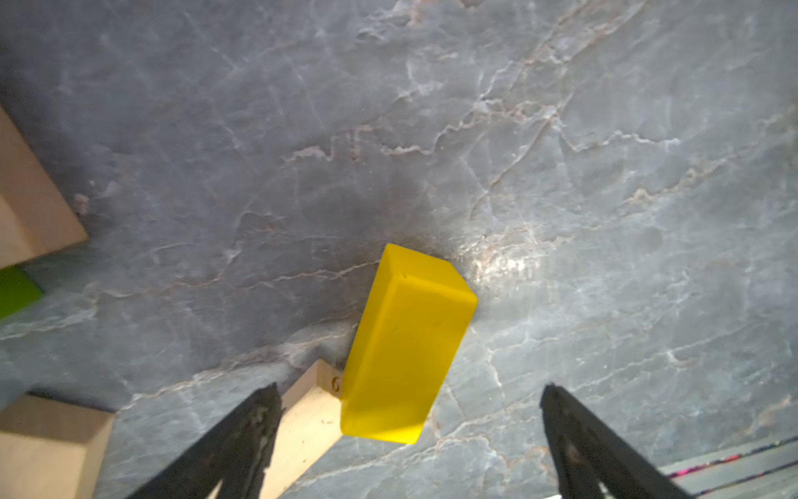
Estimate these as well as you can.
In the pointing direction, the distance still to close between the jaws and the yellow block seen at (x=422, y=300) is 0.005 m.
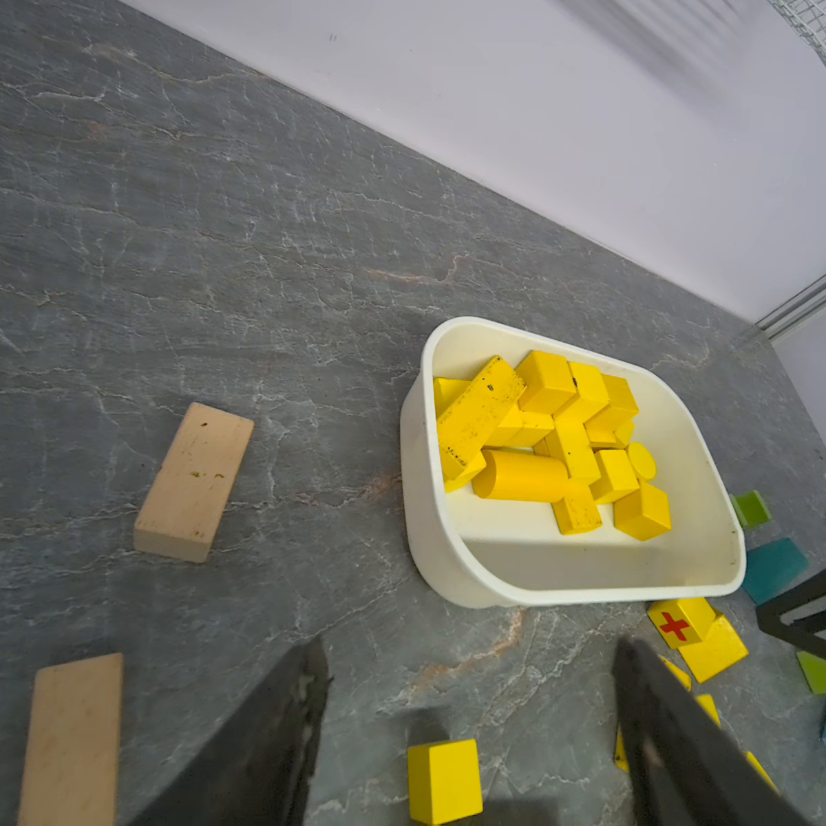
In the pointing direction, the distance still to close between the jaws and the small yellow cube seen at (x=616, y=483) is 0.218 m.
